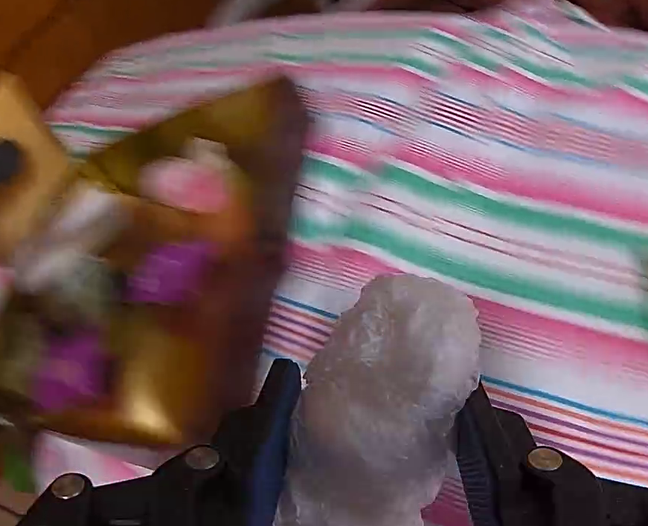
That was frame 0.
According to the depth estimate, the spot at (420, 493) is 11 cm from the camera.
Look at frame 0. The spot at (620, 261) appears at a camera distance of 20 cm.
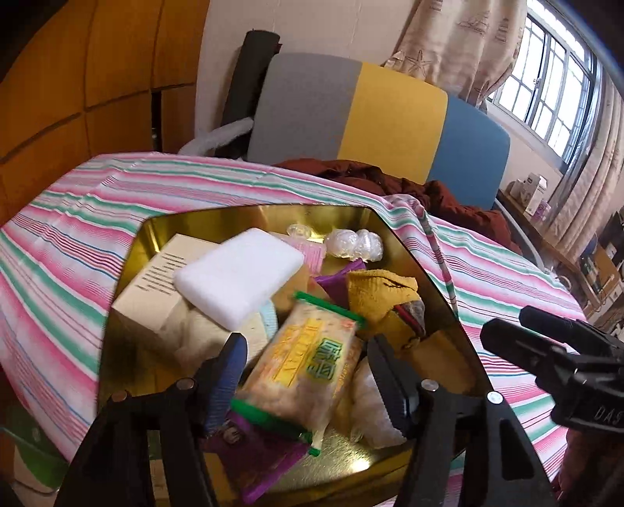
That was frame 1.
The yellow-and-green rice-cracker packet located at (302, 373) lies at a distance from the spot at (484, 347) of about 11 cm.
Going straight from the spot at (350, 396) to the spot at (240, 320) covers 9 cm.
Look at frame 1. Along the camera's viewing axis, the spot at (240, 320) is 14 cm out.
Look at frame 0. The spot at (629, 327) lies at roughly 18 cm from the camera.
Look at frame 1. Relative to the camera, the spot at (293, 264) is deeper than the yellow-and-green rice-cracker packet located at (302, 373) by 6 cm.
